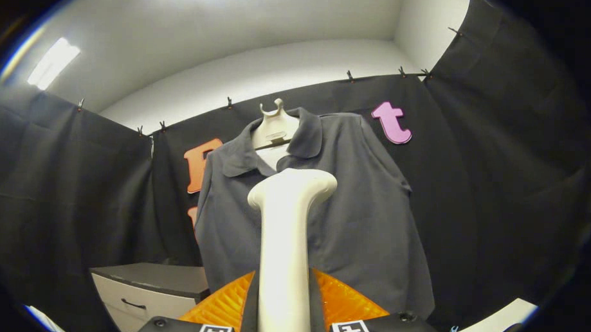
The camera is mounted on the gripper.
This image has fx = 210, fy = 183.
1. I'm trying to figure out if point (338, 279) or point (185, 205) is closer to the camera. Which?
point (338, 279)
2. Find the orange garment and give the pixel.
No orange garment in this image
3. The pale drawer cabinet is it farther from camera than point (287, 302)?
Yes
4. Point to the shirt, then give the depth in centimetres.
(334, 215), 37.1 centimeters
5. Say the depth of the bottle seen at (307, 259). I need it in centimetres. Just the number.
Not found
